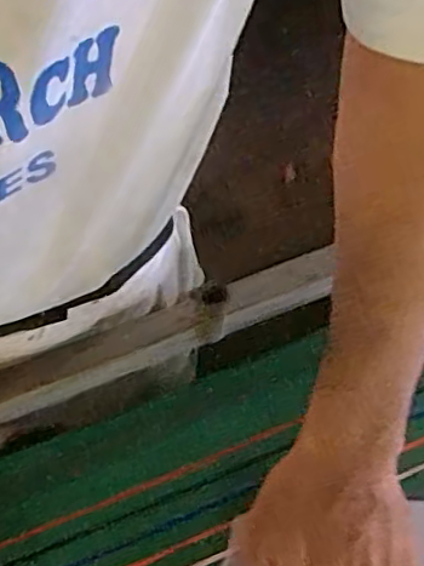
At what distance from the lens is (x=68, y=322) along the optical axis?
1.564ft

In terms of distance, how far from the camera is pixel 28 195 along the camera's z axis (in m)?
0.32

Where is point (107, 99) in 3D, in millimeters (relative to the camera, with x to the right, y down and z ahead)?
(-43, -74, 289)

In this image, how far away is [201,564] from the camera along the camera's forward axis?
1.439ft

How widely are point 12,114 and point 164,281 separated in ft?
0.96

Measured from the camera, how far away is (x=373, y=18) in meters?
0.31

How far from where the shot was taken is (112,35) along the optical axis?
0.856 ft

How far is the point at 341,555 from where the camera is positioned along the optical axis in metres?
0.41

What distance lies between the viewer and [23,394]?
0.48 metres

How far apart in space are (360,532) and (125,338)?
0.22 metres

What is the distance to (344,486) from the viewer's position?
0.40m

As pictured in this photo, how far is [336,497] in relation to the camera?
401 millimetres

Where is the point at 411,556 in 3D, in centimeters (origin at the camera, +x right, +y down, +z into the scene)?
(12.4, 17.2, 42.0)

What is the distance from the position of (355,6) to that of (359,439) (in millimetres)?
226

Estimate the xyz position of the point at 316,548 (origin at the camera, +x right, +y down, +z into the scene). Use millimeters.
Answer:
(63, 161, 406)
